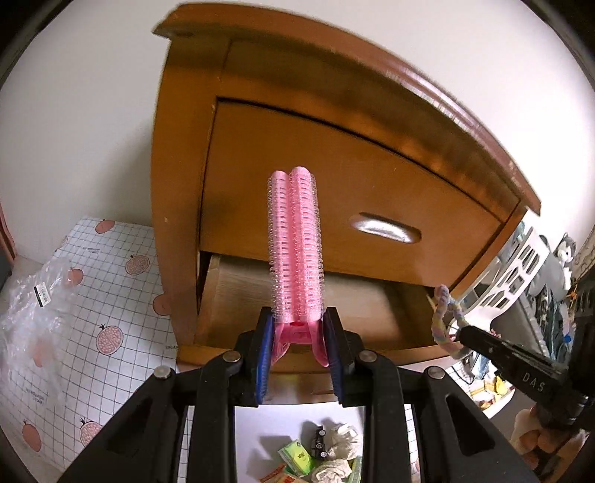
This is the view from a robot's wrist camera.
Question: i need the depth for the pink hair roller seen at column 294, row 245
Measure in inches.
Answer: Its depth is about 5.1 inches.

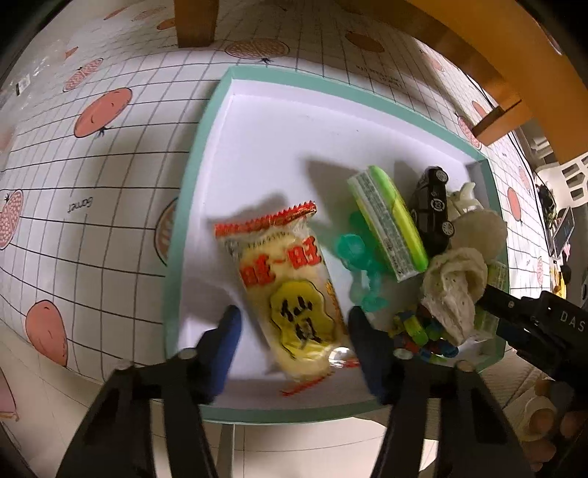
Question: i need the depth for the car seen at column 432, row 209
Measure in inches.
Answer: Its depth is about 5.5 inches.

